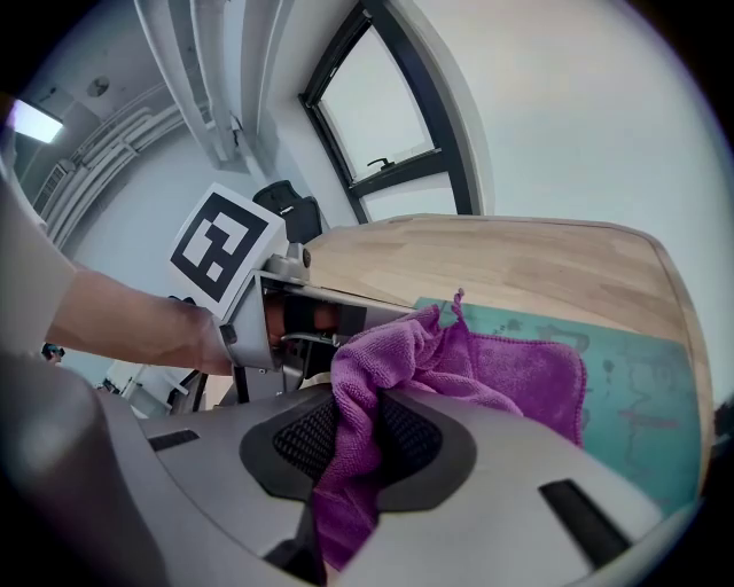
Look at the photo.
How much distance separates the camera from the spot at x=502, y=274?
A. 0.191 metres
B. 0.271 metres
A
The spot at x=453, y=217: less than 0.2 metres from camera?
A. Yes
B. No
B
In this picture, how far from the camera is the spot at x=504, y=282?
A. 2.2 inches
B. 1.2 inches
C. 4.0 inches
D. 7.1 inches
D
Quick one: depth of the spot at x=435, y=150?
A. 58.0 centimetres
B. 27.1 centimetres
A
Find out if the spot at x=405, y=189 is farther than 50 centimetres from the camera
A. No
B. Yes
B
